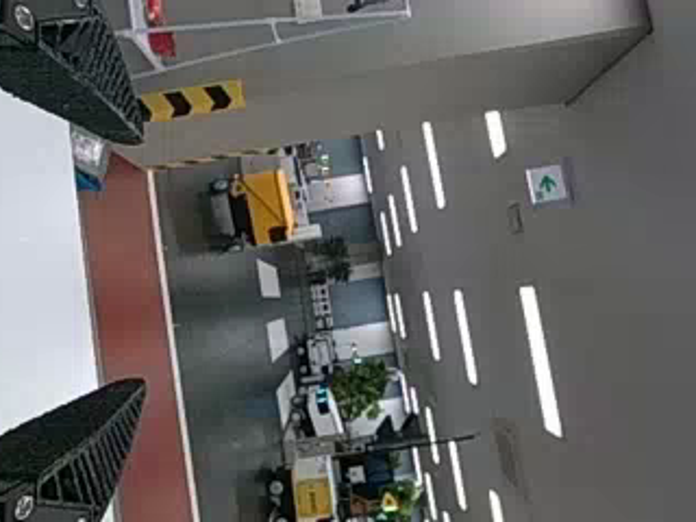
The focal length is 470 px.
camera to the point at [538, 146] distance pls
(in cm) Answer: Approximately 351.4 cm
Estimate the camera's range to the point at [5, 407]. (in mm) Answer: Approximately 388 mm
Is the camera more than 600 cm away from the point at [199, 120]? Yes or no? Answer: No
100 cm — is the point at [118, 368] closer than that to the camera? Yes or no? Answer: No
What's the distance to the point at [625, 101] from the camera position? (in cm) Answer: Approximately 246.1 cm
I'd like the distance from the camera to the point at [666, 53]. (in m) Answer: Approximately 2.129 m
